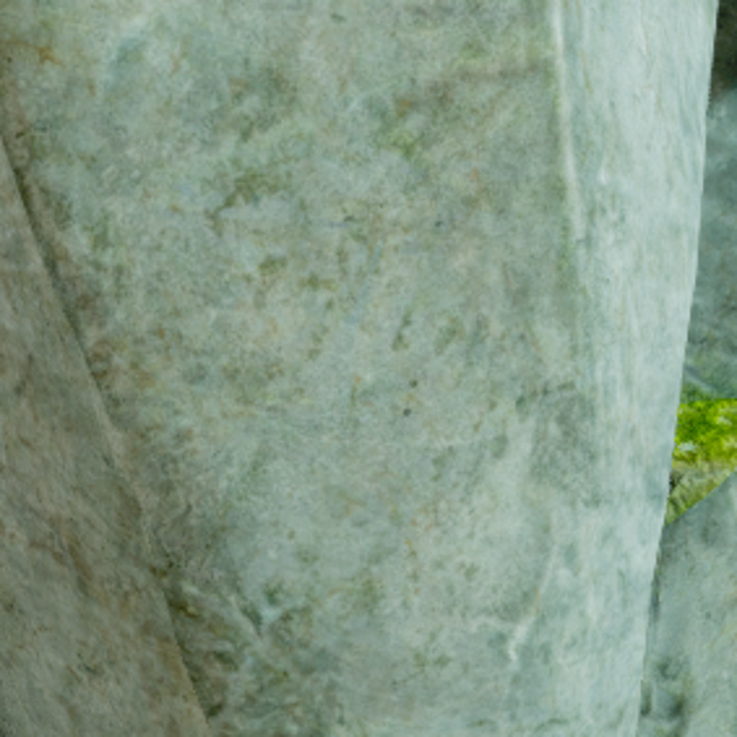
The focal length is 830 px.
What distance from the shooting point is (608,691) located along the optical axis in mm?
1629

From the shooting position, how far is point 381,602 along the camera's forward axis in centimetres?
139

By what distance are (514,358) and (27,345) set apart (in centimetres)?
82

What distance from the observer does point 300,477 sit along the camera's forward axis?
1.35 m

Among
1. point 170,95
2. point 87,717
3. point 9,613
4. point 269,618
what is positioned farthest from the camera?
point 9,613

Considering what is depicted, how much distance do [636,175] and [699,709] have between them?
5.03 ft

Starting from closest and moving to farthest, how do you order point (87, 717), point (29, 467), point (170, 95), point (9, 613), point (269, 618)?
point (170, 95)
point (269, 618)
point (29, 467)
point (87, 717)
point (9, 613)

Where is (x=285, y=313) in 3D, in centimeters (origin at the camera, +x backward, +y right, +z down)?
(-133, -14, -8)

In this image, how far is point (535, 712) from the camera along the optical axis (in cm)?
151

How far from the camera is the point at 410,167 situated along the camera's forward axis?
1.35m

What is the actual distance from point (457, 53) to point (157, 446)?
2.48ft

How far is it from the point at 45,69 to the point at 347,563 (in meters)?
0.89

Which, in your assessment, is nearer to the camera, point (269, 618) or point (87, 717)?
point (269, 618)

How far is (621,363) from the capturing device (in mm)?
1573

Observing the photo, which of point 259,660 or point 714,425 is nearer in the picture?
point 259,660

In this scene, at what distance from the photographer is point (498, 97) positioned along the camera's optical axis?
1.38m

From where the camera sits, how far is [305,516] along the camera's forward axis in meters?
1.35

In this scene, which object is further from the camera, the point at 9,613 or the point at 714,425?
the point at 714,425

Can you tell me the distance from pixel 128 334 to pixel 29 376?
0.84 ft

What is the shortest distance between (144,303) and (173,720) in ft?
2.52

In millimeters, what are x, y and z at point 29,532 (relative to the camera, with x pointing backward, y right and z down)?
(-1593, -689, 333)

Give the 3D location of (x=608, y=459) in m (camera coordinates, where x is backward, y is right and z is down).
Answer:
(-1.54, 0.42, 0.17)

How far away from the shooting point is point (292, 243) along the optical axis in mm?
1325
